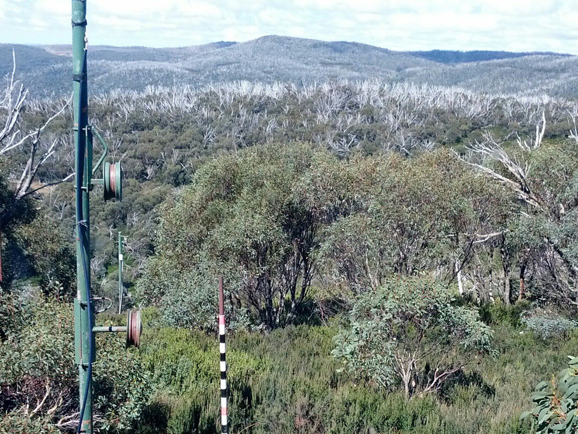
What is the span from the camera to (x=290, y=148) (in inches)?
669

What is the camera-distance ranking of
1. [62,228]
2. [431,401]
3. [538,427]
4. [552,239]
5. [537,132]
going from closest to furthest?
[538,427] < [431,401] < [552,239] < [62,228] < [537,132]

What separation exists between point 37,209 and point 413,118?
209 feet

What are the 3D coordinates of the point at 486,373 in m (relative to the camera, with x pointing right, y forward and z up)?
(3.70, 12.41, -2.93)

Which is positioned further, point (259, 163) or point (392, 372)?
point (259, 163)

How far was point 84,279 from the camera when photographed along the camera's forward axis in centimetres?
510

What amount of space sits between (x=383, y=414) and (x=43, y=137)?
62.1 m

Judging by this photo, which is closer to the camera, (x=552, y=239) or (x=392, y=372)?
(x=392, y=372)

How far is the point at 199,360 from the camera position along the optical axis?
37.1ft

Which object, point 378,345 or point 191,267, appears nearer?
point 378,345

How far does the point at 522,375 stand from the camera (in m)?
12.2

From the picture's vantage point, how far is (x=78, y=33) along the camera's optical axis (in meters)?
4.91

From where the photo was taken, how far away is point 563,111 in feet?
249

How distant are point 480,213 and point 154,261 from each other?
8256 mm

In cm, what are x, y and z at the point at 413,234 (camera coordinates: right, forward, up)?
(285, 1515, -39)

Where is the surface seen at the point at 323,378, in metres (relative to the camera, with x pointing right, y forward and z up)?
(0.58, 11.00, -2.65)

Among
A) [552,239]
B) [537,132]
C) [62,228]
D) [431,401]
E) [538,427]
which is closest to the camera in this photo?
[538,427]

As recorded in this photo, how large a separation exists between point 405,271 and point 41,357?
948 cm

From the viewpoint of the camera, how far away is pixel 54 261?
52.4 feet

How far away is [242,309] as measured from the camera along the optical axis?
1524 cm

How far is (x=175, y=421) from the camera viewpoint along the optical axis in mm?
8314

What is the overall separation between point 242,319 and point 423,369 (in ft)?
16.7

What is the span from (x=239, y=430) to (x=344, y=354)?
2634 millimetres
